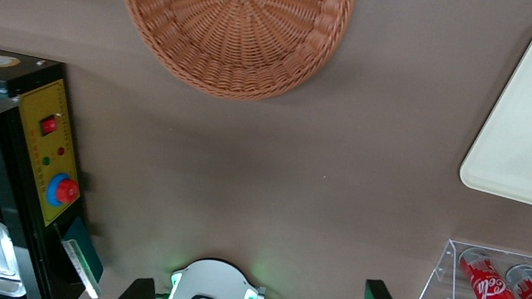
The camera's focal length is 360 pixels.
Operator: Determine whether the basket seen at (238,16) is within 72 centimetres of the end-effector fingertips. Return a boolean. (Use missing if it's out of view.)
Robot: true
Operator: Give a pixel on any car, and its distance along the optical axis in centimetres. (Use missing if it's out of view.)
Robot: missing
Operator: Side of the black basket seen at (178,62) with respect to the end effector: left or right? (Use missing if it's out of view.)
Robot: missing
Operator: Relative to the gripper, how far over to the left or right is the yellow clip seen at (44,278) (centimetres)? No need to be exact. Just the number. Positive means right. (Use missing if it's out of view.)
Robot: missing
